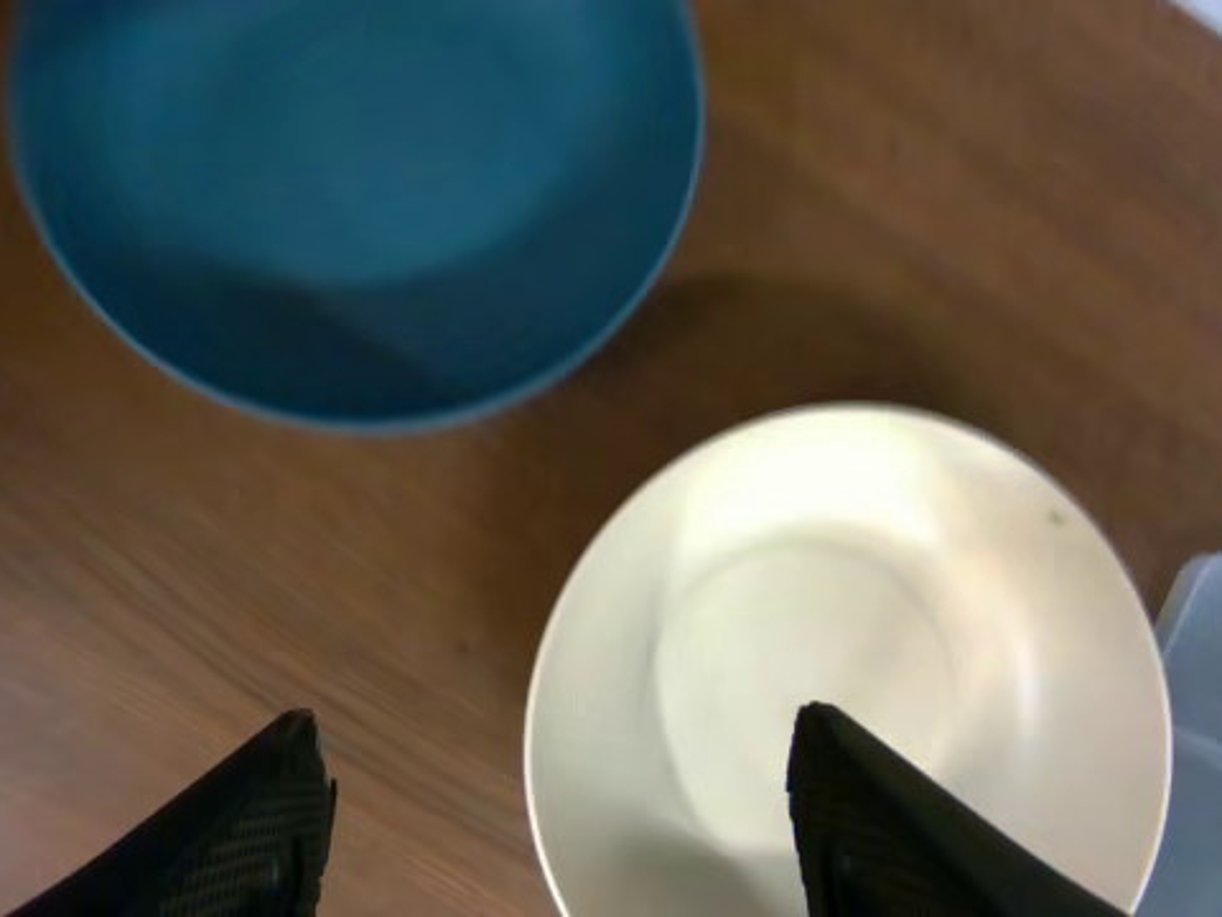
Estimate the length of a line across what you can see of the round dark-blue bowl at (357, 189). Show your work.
Physical size ≈ 19.4 cm
Opposite edges: (34, 216), (686, 216)
Size in pixels = 686 - 34 = 652 px
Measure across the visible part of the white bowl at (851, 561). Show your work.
Physical size ≈ 19.3 cm
Opposite edges: (536, 667), (1157, 653)
Size in pixels = sqrt((1157 - 536)^2 + (667 - 653)^2) = 621 px
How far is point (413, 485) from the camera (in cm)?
28.6
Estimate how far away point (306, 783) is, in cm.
8.8
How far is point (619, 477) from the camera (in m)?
0.293
